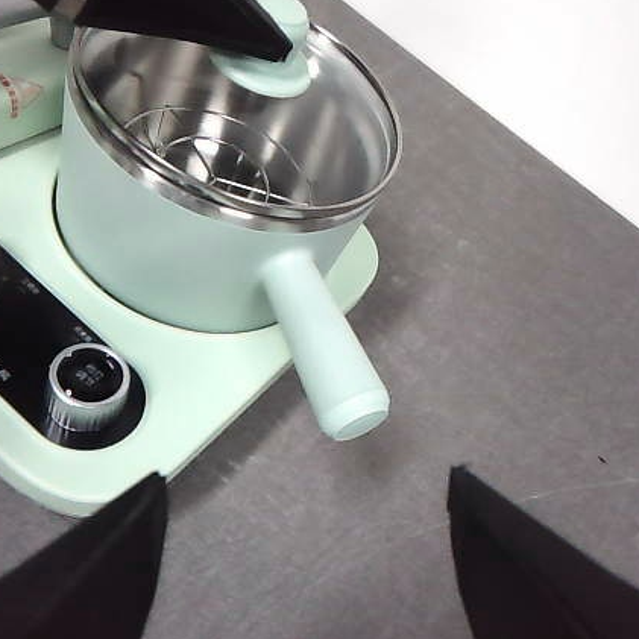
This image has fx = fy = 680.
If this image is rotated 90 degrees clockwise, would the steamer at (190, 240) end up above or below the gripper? above
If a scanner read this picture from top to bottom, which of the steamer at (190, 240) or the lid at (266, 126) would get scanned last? the steamer
